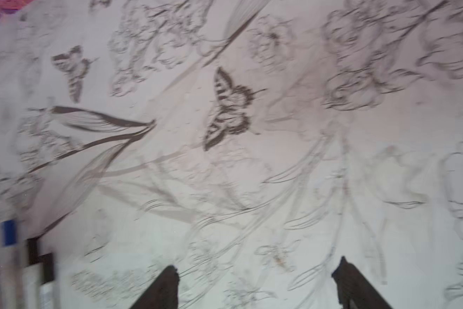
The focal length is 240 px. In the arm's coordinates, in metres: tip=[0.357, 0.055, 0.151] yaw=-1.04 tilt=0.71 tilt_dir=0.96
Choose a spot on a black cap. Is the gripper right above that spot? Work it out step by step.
Black cap: pixel (47, 258)
Spot straight below the gripper: (304, 224)
Error right in the image ≈ -0.345 m
Error up in the image ≈ -0.056 m
Image right, in the arm's axes = (cos(yaw), sin(yaw)) = (cos(-1.04), sin(-1.04)) = (0.506, -0.862)
Image up, in the arm's axes = (-sin(yaw), cos(yaw)) = (0.862, 0.506)
Move = error right × image right + error up × image up = -0.345 × (0.506, -0.862) + (-0.056) × (0.862, 0.506) = (-0.223, 0.269) m
Target = tip + move = (0.357, 0.055) + (-0.223, 0.269) = (0.134, 0.324) m
Length of the move = √((-0.223)² + 0.269²) = 0.349 m
Lined up (within 0.02 m)? 0.349 ≥ 0.02, so no
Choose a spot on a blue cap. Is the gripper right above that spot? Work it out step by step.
Blue cap: pixel (9, 234)
Spot straight below the gripper: (304, 224)
Error right in the image ≈ -0.423 m
Error up in the image ≈ -0.031 m
Image right, in the arm's axes = (cos(yaw), sin(yaw)) = (cos(-1.04), sin(-1.04)) = (0.506, -0.862)
Image up, in the arm's axes = (-sin(yaw), cos(yaw)) = (0.862, 0.506)
Move = error right × image right + error up × image up = -0.423 × (0.506, -0.862) + (-0.031) × (0.862, 0.506) = (-0.241, 0.349) m
Target = tip + move = (0.357, 0.055) + (-0.241, 0.349) = (0.116, 0.404) m
Length of the move = √((-0.241)² + 0.349²) = 0.424 m
Lined up (within 0.02 m)? 0.424 ≥ 0.02, so no
